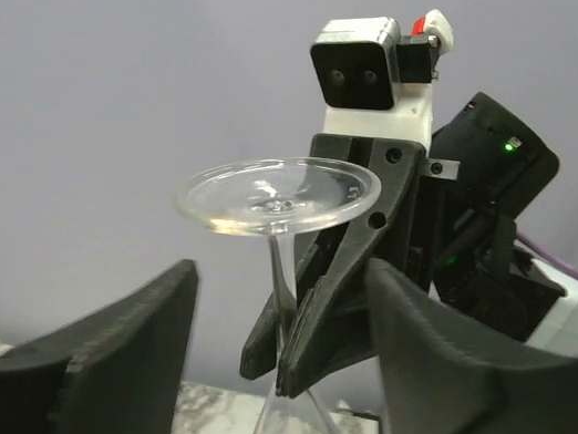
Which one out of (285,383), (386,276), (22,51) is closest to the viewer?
(386,276)

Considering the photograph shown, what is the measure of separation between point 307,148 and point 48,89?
0.379 meters

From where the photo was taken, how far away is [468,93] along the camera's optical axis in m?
0.528

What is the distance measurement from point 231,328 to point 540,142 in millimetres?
601

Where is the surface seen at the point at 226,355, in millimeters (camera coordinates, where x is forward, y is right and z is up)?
(773, -111, -246)

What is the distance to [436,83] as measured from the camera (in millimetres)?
528

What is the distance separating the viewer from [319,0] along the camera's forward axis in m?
0.511

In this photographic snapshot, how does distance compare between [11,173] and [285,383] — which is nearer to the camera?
[285,383]

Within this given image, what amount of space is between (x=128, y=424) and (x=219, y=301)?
651mm

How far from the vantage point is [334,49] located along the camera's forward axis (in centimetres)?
21.1

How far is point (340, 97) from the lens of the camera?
0.231 m

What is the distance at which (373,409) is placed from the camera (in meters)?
0.784

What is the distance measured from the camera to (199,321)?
75.2 cm

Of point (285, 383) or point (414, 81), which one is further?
point (414, 81)

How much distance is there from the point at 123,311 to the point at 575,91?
0.593 m

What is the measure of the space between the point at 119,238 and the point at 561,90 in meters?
0.668

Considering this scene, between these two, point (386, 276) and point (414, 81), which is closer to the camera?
point (386, 276)

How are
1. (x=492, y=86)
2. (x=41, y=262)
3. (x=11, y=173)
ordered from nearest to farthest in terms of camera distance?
(x=492, y=86) < (x=11, y=173) < (x=41, y=262)

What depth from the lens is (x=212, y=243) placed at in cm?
68.7

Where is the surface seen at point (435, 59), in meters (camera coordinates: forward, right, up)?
(0.212, 0.073, 0.078)

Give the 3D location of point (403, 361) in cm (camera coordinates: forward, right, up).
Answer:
(10.1, 2.7, -3.4)

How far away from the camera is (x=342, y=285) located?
0.566 ft

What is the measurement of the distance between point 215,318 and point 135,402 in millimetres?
670
